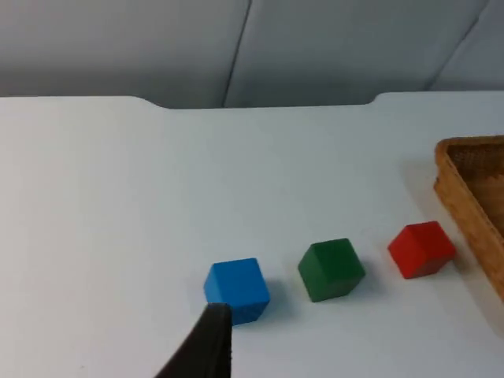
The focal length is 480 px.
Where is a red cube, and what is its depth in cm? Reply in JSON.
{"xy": [422, 248], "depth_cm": 57.0}
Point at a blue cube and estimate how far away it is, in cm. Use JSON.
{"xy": [235, 283], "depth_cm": 48.1}
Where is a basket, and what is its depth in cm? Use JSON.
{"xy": [462, 155], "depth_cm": 71.1}
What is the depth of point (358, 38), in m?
0.79
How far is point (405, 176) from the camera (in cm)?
72.4
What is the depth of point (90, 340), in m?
0.46
